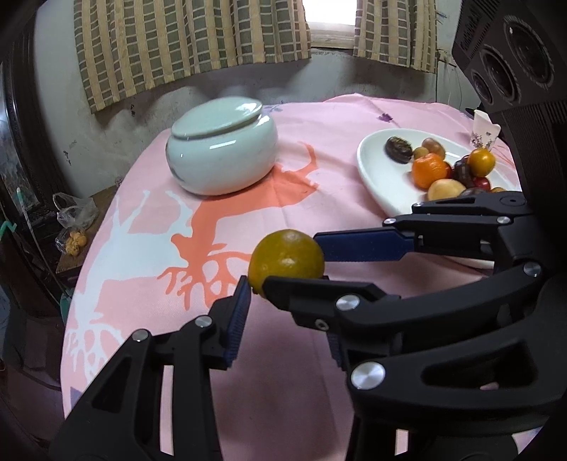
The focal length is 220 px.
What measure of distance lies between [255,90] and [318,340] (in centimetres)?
89.4

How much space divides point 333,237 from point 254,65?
858mm

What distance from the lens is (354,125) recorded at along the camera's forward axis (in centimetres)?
33.7

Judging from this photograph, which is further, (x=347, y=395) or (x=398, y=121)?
(x=398, y=121)

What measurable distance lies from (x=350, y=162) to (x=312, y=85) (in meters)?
0.732

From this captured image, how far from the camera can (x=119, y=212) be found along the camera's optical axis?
213mm

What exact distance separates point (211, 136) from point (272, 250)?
0.144m

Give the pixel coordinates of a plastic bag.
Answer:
(85, 212)

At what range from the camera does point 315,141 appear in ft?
0.961

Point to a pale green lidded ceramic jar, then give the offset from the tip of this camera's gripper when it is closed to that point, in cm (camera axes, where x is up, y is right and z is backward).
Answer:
(220, 153), offset (10.5, -6.1, -6.7)

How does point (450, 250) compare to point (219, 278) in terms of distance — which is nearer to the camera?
point (450, 250)

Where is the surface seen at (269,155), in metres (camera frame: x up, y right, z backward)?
(0.078, -0.016, -0.236)

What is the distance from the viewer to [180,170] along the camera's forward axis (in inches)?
8.15

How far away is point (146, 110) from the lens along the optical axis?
2.243 ft

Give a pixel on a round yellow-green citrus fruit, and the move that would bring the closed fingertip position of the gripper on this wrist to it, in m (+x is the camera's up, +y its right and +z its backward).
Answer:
(287, 261), offset (0.017, 0.002, 0.025)

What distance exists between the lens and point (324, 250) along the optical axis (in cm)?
12.6

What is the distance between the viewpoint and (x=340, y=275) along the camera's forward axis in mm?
159

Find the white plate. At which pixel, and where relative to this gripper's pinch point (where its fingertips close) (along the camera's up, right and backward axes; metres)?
[376,170], offset (0.097, 0.107, -0.101)

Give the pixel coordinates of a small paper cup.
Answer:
(484, 133)

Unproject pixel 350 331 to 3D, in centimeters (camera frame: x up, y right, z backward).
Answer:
(-3.0, 1.9, -5.3)

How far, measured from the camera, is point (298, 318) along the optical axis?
0.076 meters

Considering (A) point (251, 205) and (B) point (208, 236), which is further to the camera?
(A) point (251, 205)
